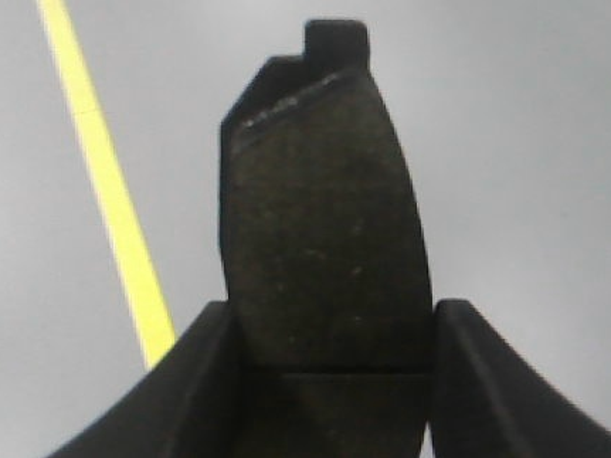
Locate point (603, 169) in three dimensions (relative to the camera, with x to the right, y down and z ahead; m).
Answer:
(0.655, -0.130, 1.510)

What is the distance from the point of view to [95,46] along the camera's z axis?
5.441 ft

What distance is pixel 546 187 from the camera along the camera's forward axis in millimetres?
1469

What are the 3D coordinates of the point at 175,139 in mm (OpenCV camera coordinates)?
(-275, -189, 1482)

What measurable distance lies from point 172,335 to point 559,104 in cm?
104.6

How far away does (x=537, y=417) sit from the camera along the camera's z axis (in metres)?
0.083

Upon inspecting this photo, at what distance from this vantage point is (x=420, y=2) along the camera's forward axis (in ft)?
6.092

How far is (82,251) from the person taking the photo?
4.291 feet

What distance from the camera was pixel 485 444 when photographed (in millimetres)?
90

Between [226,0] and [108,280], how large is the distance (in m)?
0.870

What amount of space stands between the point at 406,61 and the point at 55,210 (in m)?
0.884

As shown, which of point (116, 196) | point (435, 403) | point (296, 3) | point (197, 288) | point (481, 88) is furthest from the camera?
point (296, 3)

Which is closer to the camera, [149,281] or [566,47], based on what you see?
[149,281]

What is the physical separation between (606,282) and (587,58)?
69.7 cm

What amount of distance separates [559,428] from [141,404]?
4.9 cm

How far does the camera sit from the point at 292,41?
1.703 metres

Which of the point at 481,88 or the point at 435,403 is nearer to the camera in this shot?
the point at 435,403

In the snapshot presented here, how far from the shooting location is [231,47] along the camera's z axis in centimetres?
167.6

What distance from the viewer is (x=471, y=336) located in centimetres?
10.2

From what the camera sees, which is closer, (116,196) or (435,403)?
(435,403)

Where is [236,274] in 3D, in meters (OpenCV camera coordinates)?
(-0.012, 0.008, 0.119)

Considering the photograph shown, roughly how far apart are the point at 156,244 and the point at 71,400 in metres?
0.311

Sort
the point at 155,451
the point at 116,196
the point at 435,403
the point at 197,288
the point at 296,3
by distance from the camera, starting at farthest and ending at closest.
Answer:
1. the point at 296,3
2. the point at 116,196
3. the point at 197,288
4. the point at 435,403
5. the point at 155,451
